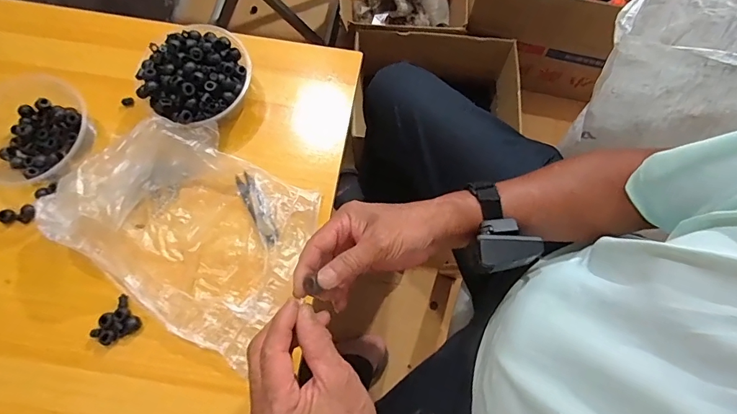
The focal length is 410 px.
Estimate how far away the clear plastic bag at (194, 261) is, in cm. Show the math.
Opposite edges: (74, 167), (287, 297)
Actual span ≈ 29.9 cm
Apparent span = √((287 - 74)² + (297 - 167)²) = 250 px
Depth = focal length × actual span / apparent span = 410 × 29.9 / 250 = 49.0 cm
